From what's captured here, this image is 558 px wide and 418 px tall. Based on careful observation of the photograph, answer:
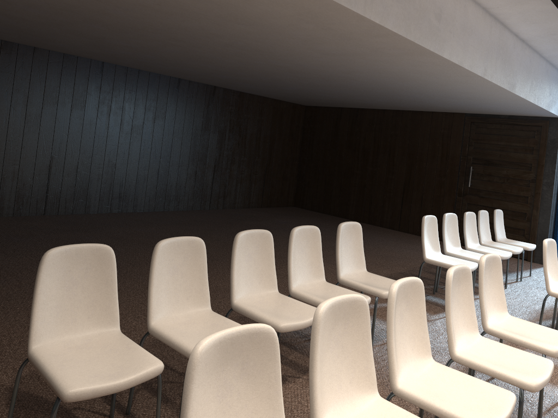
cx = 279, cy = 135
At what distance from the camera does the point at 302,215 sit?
10.2 meters

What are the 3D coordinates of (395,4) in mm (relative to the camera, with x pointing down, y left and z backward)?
(-1006, -894, -3671)

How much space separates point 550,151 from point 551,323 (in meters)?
3.95

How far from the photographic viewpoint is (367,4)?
3.39m

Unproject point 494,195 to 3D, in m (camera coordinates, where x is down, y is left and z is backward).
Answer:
(1.07, -3.85, -8.54)

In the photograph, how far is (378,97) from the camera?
807 centimetres

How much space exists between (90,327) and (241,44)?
10.7ft

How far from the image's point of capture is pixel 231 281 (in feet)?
9.92

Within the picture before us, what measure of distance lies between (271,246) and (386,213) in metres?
6.98

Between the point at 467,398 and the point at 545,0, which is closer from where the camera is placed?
the point at 467,398

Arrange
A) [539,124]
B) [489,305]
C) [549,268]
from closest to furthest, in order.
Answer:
[489,305] < [549,268] < [539,124]

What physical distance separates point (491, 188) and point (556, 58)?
2.70 m

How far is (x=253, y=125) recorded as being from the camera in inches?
405

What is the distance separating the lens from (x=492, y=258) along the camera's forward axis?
338 centimetres

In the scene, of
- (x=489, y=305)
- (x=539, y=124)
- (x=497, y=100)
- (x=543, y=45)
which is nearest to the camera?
(x=489, y=305)

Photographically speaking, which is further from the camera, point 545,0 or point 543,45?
point 543,45

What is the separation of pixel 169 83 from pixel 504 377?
23.9 ft

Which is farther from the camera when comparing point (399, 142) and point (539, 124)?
point (399, 142)

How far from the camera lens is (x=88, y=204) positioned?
7681 millimetres

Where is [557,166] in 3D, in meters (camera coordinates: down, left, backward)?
(0.52, -4.66, -7.99)

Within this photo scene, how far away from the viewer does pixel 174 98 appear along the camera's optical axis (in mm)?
8737

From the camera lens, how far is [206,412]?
4.71ft

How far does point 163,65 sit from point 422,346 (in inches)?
230
